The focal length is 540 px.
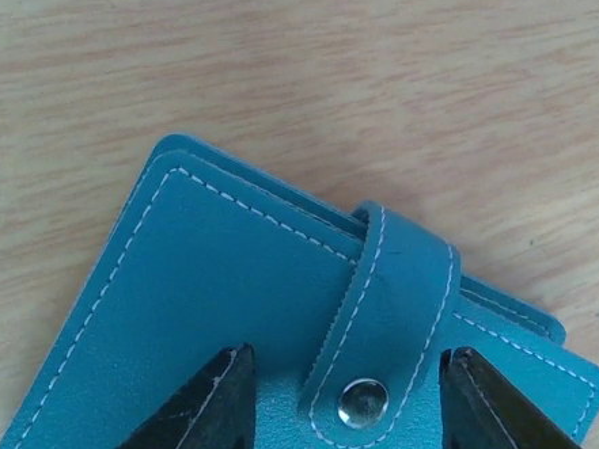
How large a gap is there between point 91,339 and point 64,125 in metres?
0.042

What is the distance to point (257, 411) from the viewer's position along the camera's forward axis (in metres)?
0.100

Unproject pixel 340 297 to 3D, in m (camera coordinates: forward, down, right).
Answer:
(0.095, 0.013, 0.007)

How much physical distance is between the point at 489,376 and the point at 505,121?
6.7cm

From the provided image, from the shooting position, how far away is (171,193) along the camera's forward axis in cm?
9.3

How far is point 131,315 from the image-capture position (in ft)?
0.308

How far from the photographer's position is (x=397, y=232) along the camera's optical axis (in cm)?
9.3

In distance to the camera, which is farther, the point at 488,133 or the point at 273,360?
the point at 488,133

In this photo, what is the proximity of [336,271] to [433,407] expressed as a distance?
0.105 ft

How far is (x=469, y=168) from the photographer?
12.2 cm

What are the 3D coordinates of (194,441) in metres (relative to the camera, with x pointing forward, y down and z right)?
(0.068, 0.026, -0.013)

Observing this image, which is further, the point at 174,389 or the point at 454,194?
the point at 454,194

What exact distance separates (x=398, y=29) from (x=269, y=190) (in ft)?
0.154

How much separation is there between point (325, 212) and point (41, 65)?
0.202 ft

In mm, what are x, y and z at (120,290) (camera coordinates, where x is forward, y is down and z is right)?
(93, 11, -30)

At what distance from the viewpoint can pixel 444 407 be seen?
0.307 ft

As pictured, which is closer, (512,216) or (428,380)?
(428,380)

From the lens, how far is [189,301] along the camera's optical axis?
94mm

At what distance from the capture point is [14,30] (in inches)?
4.05

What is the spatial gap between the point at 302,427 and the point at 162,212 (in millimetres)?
46

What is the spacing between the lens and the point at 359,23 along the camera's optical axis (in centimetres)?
11.3
